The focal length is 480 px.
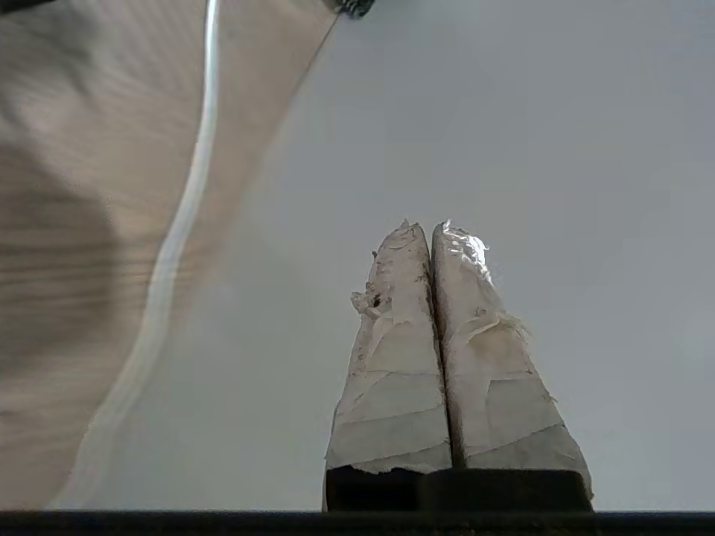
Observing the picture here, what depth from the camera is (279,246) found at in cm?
62.7

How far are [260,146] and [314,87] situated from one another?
0.10 m

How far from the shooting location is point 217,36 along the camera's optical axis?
50.1cm

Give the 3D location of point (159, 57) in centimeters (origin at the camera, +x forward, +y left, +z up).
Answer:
(47.2, 19.0, 20.2)

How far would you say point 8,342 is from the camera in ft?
1.68

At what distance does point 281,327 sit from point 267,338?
27mm

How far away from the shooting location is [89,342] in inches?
22.77

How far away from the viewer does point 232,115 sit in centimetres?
55.8

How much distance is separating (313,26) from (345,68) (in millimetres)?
60

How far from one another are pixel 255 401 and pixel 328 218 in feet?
0.86

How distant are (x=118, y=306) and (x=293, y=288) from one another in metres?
0.21

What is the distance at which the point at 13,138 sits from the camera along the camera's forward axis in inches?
16.67

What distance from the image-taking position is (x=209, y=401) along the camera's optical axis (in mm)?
680

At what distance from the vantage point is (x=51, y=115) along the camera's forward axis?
1.424 ft

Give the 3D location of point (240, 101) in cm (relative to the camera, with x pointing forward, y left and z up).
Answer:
(55.7, 13.3, 19.0)

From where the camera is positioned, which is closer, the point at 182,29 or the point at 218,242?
the point at 182,29

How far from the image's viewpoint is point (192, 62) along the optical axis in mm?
497

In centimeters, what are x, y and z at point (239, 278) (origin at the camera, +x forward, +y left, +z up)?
(65.6, 15.8, -1.5)

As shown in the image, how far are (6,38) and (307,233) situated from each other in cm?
33.4

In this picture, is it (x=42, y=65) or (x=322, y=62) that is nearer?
(x=42, y=65)
